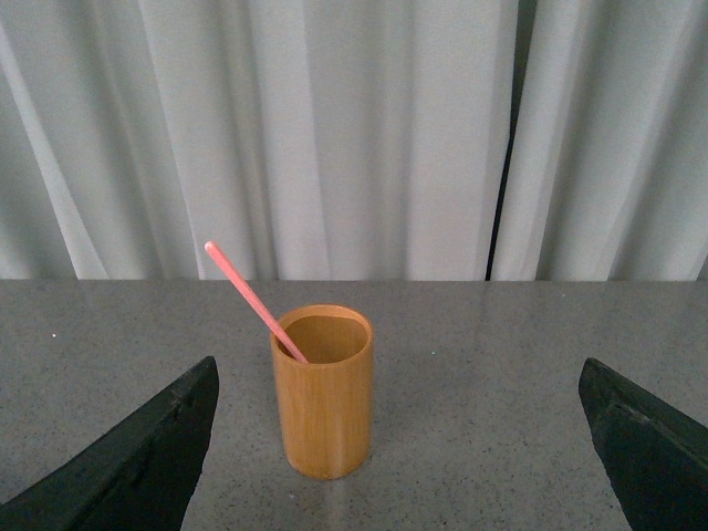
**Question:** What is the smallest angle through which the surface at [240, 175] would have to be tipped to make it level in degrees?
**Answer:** Roughly 89 deg.

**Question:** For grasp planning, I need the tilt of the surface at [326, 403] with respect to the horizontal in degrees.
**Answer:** Roughly 89 deg.

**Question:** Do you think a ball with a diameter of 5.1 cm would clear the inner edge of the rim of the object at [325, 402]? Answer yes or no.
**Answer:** Yes.

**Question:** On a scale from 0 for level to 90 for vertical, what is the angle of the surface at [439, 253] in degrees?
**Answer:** Roughly 86 deg.

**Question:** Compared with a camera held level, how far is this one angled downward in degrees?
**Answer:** Roughly 29 deg.

